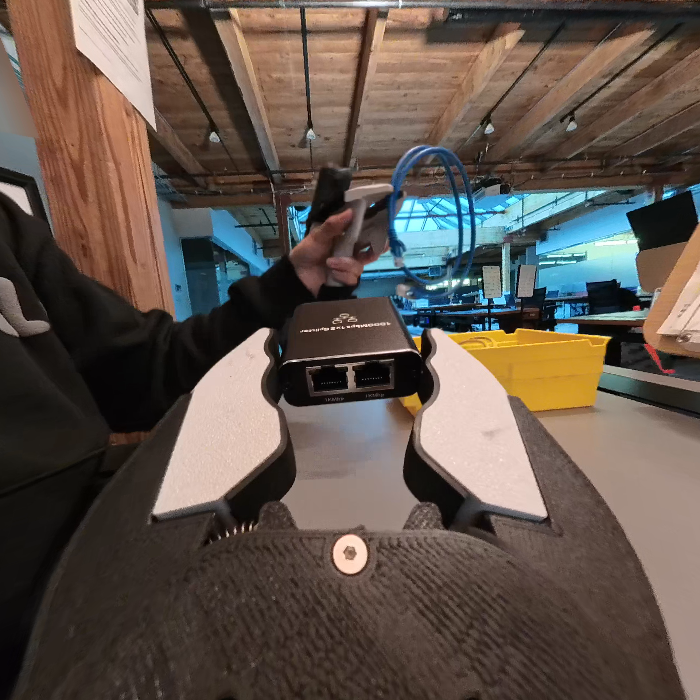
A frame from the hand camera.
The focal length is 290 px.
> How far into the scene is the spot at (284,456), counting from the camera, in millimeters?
I'd estimate 73 mm.
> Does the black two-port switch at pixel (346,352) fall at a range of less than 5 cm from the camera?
no
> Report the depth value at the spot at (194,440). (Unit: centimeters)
Estimated at 7.5 cm.
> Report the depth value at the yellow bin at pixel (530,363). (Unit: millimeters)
406 mm, roughly.
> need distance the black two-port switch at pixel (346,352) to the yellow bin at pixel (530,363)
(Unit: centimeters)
Approximately 39.0 cm.
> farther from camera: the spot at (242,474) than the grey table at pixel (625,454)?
no
